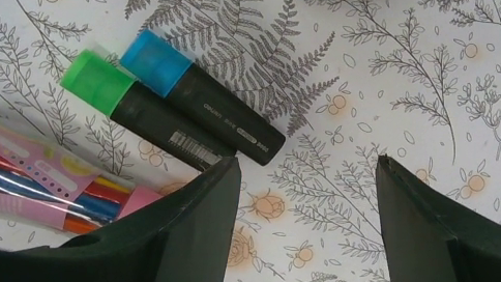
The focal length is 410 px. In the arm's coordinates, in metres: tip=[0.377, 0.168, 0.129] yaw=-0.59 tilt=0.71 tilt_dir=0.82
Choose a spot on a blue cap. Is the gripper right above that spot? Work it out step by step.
Blue cap: at (150, 59)
Going straight down, the gripper lands at: (285, 113)
Error right in the image: about -0.076 m
Error up in the image: about 0.035 m
Image right, in the arm's axes = (cos(yaw), sin(yaw)) = (cos(-0.59), sin(-0.59)) = (0.831, -0.556)
Image up, in the arm's axes = (-sin(yaw), cos(yaw)) = (0.556, 0.831)
Move = error right * image right + error up * image up = -0.076 * (0.831, -0.556) + 0.035 * (0.556, 0.831) = (-0.044, 0.071) m
New position = tip + move = (0.377, 0.168) + (-0.044, 0.071) = (0.333, 0.239) m
Length of the move = sqrt((-0.044)^2 + 0.071^2) = 0.084 m
Lined up (within 0.02 m)? 0.084 >= 0.02, so no
